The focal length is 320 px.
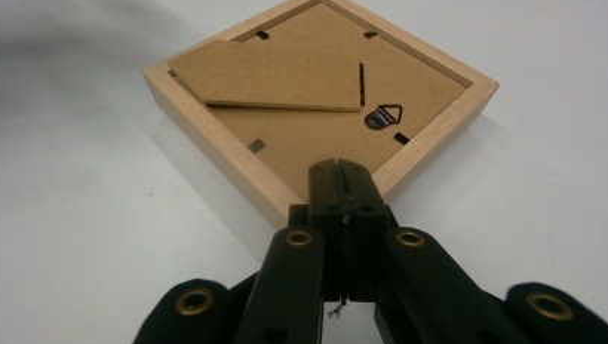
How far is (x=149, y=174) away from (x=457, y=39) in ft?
0.698

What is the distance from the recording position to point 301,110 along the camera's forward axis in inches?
5.63

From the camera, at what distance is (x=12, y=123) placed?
0.171 m

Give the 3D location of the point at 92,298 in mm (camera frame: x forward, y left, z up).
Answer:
(123, 81, -49)

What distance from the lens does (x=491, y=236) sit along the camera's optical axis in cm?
14.0

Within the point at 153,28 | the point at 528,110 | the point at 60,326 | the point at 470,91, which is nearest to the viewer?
the point at 60,326

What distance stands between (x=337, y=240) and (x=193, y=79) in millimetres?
107

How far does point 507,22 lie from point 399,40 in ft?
0.409

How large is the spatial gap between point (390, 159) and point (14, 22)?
0.270 m

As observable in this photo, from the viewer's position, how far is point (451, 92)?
151 millimetres

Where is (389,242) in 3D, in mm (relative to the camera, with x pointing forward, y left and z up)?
(66, -18, -14)

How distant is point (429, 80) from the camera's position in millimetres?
156

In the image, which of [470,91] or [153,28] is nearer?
[470,91]

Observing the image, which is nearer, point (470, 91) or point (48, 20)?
point (470, 91)

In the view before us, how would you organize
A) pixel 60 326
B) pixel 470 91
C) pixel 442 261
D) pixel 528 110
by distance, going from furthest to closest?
pixel 528 110 → pixel 470 91 → pixel 60 326 → pixel 442 261

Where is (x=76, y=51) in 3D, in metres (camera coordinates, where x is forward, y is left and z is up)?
(0.206, 0.147, 0.078)

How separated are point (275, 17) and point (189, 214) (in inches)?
4.51

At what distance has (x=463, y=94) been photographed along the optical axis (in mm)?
146

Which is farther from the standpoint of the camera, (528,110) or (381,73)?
(528,110)

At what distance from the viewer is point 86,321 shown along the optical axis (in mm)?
118

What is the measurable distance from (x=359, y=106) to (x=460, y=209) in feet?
0.218

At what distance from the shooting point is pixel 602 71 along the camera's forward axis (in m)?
0.204

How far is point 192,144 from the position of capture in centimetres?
16.5
